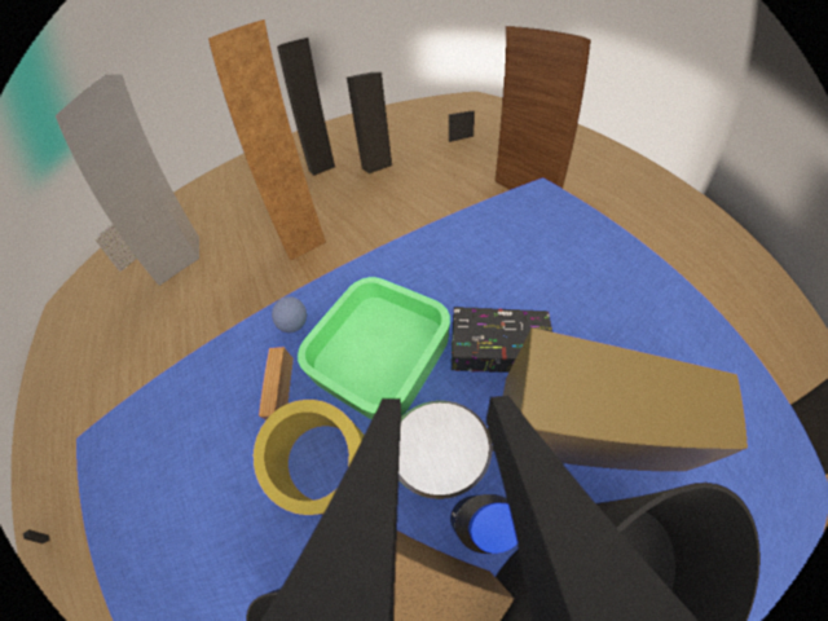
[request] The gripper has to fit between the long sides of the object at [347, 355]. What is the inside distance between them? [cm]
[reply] 10.6
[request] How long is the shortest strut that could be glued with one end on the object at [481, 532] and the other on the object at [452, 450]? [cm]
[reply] 0.5
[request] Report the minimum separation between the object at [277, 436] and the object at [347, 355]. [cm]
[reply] 1.3
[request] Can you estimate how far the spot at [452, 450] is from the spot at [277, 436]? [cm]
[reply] 15.2
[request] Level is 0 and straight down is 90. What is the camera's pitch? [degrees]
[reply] 53
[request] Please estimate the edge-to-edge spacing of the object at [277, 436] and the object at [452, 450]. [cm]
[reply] 1.7
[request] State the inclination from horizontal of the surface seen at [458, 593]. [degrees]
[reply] 0
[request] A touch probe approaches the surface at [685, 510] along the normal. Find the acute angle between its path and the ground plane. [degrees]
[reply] 1
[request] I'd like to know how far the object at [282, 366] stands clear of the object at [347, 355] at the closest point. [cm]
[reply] 2.2
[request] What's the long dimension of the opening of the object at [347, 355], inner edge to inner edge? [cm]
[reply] 11.9
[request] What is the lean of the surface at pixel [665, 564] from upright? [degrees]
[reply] 90
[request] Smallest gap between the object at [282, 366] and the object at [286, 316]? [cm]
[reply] 2.6
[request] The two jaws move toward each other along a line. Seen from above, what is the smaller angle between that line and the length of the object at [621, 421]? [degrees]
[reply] 17
